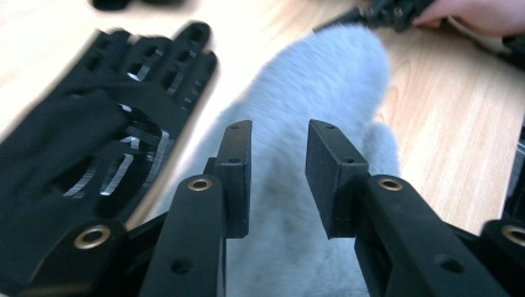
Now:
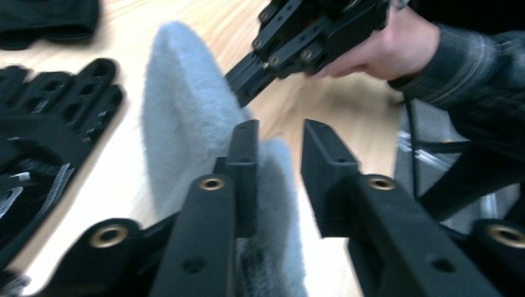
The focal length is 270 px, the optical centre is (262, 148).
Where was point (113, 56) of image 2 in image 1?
[204, 19]
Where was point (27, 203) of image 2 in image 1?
[136, 171]
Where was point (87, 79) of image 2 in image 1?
[183, 44]
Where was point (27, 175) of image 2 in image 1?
[137, 140]
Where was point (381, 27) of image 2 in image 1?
out of view
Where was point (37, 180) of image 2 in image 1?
[145, 148]
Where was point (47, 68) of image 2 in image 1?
[144, 30]
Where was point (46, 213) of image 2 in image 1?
[151, 182]
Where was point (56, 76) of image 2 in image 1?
[155, 41]
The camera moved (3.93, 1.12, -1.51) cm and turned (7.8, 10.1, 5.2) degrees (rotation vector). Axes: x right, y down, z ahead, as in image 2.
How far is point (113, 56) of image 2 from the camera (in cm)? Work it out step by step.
Match in image 1: (204, 19)
Lens distortion: small
With the camera's turn undone = (204, 19) rotated by (-7.8, -10.1, -5.2) degrees = (146, 64)
Disparity in x = 146 - 113 = 33 px
Pixels from centre = 146 - 262 = -116 px
Depth = (focal length * move right - pixels from centre * move ahead) / disparity = (270 * 3.93 - (-116) * (-1.51)) / 33 = (1061.1 - 175.16) / 33 = 885.94 / 33 = 26.8 cm
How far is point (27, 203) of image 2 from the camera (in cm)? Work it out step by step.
Match in image 1: (136, 171)
Lens distortion: small
With the camera's turn undone = (136, 171) rotated by (-7.8, -10.1, -5.2) degrees = (73, 229)
Disparity in x = 73 - 27 = 46 px
Pixels from centre = 73 - 262 = -189 px
Depth = (focal length * move right - pixels from centre * move ahead) / disparity = (270 * 3.93 - (-189) * (-1.51)) / 46 = (1061.1 - 285.39) / 46 = 775.71 / 46 = 16.9 cm
